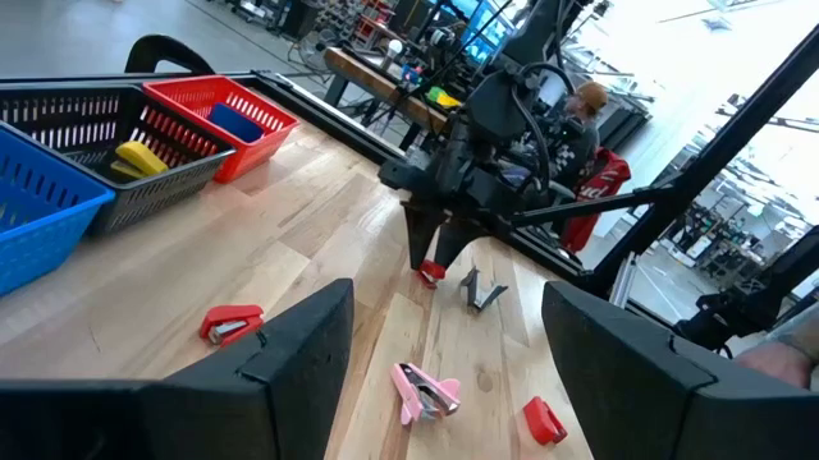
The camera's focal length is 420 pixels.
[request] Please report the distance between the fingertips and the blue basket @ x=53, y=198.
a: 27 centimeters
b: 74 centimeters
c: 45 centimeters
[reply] a
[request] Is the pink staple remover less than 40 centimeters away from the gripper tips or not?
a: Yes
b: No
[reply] a
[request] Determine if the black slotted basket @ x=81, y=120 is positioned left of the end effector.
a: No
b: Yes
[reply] b
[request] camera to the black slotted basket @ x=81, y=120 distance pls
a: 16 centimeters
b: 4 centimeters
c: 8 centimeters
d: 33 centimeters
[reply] d
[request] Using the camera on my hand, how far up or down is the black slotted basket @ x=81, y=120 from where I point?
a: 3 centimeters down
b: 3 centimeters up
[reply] b
